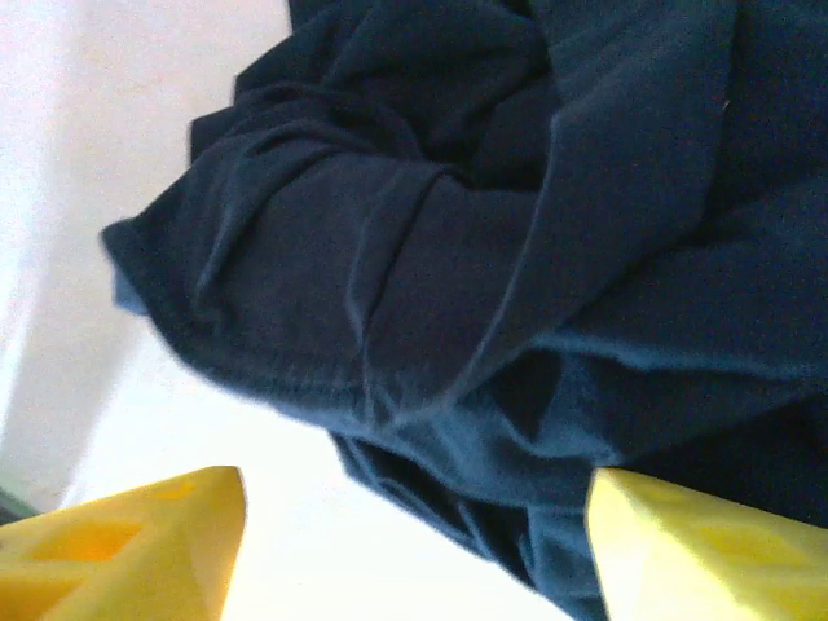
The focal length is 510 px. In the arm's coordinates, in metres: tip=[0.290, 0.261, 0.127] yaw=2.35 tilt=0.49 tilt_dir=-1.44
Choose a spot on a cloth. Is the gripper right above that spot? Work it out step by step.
Cloth: at (505, 242)
Spot straight below the gripper: (460, 439)
Offset right in the image: about 0.008 m
Offset up in the image: about 0.045 m
Image right, in the arm's axes = (cos(yaw), sin(yaw)) = (cos(2.35), sin(2.35)) = (-0.703, 0.711)
Image up, in the arm's axes = (-sin(yaw), cos(yaw)) = (-0.711, -0.703)
Move = offset right * image right + offset up * image up = 0.008 * (-0.703, 0.711) + 0.045 * (-0.711, -0.703) = (-0.038, -0.026) m
Goal = tip + move = (0.290, 0.261) + (-0.038, -0.026) = (0.252, 0.235) m
Distance to move = sqrt((-0.038)^2 + (-0.026)^2) = 0.046 m
Lined up (within 0.02 m)? 0.046 >= 0.02, so no
